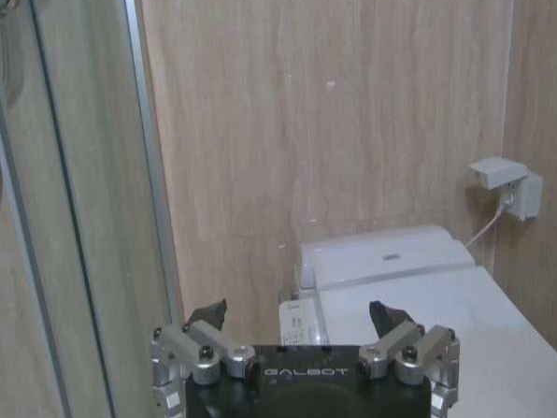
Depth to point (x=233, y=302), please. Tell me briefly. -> The camera is 99.8 centimeters from point (x=233, y=302).
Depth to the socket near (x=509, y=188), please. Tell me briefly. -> The camera is 87.9 centimeters from the socket near (x=509, y=188).
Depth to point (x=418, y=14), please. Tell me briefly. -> The camera is 88.0 centimeters from point (x=418, y=14).
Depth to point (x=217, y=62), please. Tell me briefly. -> The camera is 87.6 centimeters from point (x=217, y=62).
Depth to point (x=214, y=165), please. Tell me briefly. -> The camera is 92.7 centimeters from point (x=214, y=165).
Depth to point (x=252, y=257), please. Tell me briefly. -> The camera is 98.1 centimeters from point (x=252, y=257).
